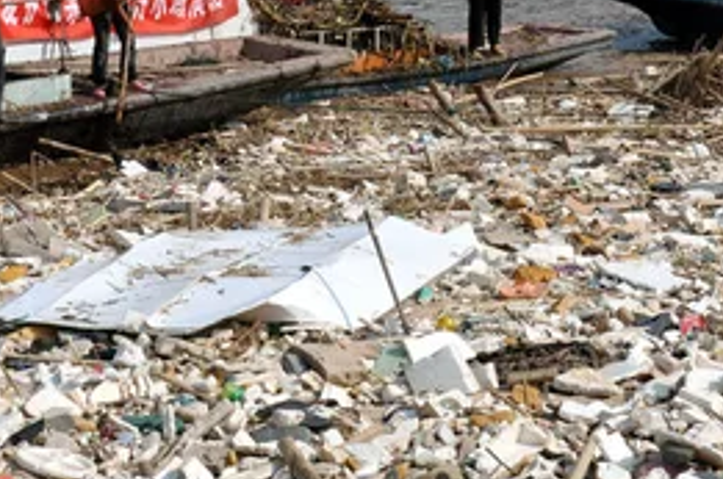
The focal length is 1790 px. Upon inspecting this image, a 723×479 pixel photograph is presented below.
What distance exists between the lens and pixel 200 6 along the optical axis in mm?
15295

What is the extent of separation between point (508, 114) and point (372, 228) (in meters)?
6.16

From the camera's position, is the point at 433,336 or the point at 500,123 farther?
the point at 500,123

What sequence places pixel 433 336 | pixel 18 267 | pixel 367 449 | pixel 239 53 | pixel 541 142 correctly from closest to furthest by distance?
pixel 367 449, pixel 433 336, pixel 18 267, pixel 541 142, pixel 239 53

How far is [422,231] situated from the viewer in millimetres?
8972

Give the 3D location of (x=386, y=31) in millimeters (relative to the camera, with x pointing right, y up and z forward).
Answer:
(236, 1961, 16864)

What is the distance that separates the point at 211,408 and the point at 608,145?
654cm

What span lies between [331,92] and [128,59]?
2.73m

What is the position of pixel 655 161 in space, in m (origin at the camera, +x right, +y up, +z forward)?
(1.96, 0.52, 11.98)

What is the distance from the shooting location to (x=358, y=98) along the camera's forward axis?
1575 centimetres

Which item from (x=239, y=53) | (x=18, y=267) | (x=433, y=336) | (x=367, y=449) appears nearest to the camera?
(x=367, y=449)

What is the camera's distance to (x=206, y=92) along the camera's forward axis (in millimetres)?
13844

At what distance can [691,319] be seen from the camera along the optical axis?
7.90 meters

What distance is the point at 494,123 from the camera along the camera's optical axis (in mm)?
14011

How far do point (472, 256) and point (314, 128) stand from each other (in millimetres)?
5671

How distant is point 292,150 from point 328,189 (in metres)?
1.95

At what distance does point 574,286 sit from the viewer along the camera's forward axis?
8.62m

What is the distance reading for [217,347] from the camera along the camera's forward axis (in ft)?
25.0

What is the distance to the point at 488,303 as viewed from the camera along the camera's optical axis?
8.32 meters

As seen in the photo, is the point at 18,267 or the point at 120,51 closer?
the point at 18,267

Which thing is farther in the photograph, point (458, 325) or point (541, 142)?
point (541, 142)

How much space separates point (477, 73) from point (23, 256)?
7.72 m

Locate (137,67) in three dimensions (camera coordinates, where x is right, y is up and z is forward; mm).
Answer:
(-1840, 1408, 14647)
